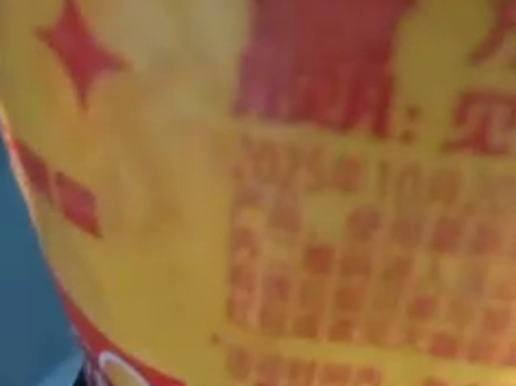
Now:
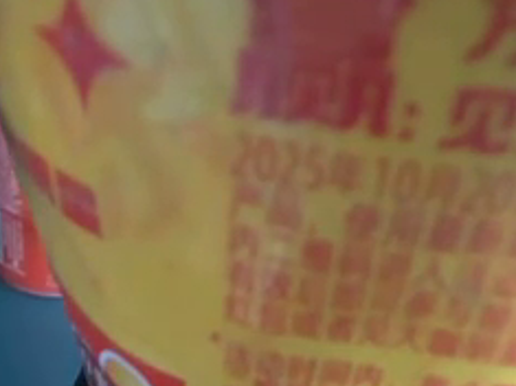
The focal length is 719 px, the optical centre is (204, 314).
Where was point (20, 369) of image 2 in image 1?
out of view
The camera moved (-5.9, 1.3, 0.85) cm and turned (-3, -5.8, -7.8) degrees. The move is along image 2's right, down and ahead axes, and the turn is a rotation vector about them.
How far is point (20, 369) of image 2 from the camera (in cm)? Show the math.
In image 1: out of view, so can't triangulate
Depth ~ 31.6 cm
